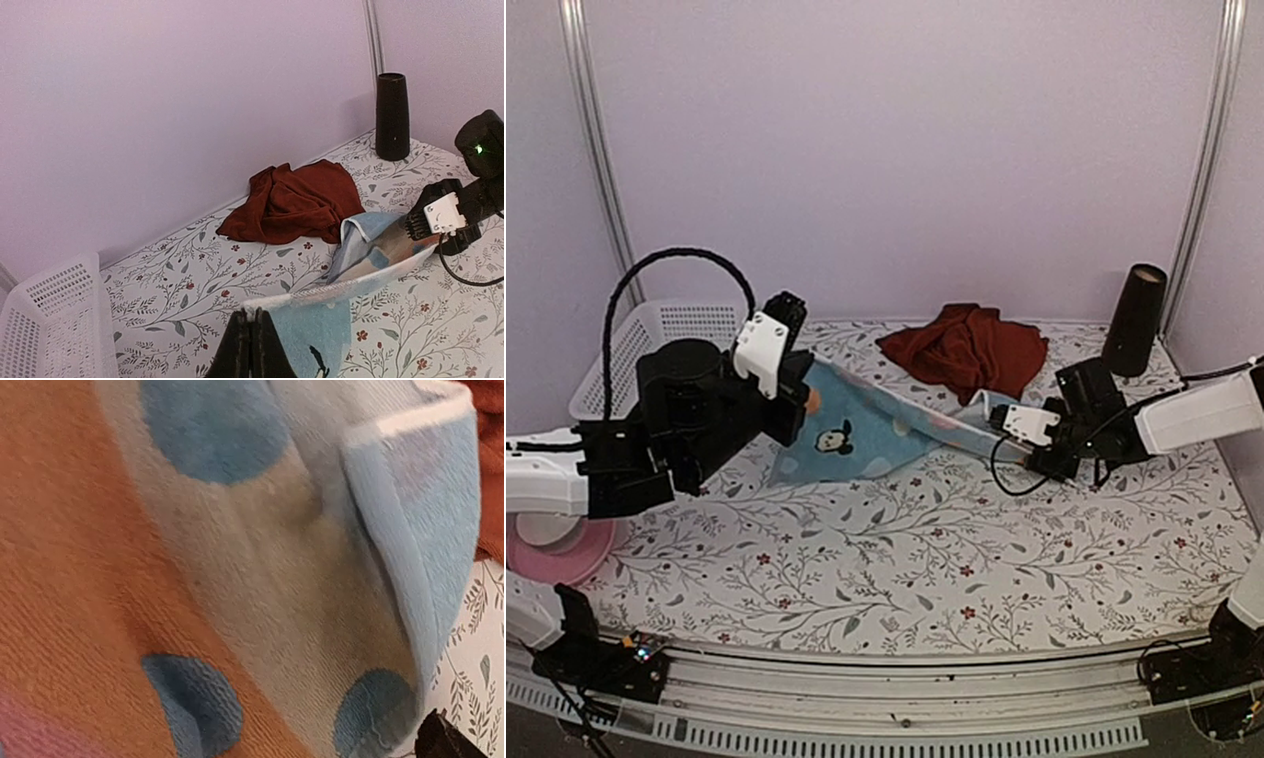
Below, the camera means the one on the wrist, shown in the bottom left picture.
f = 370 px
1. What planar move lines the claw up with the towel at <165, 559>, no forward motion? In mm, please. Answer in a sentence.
The gripper is lined up with the towel at <165, 559> once it moves 37 mm to the left and 43 mm up.
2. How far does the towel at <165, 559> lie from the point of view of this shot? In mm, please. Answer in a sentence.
The towel at <165, 559> lies at roughly 95 mm from the camera.
